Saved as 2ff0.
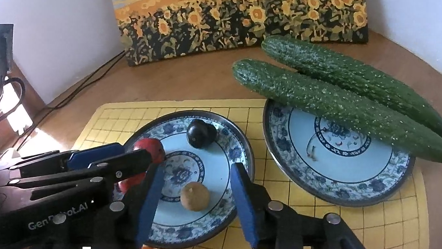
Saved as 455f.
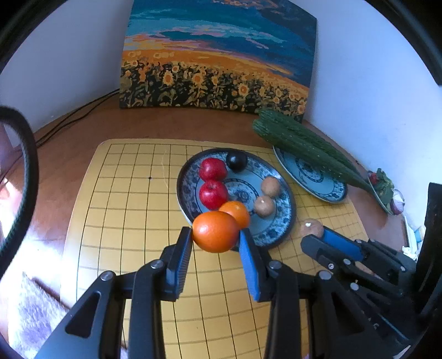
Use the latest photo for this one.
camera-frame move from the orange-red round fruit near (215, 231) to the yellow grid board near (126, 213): 9 cm left, 0 cm up and 5 cm forward
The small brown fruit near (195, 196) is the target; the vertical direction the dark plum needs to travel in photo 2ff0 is down.
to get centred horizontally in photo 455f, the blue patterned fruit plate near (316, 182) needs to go left.
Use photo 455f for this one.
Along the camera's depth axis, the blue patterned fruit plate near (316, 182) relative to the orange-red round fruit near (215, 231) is farther.
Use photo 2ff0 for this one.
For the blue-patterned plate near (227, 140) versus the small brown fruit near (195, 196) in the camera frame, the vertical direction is up.
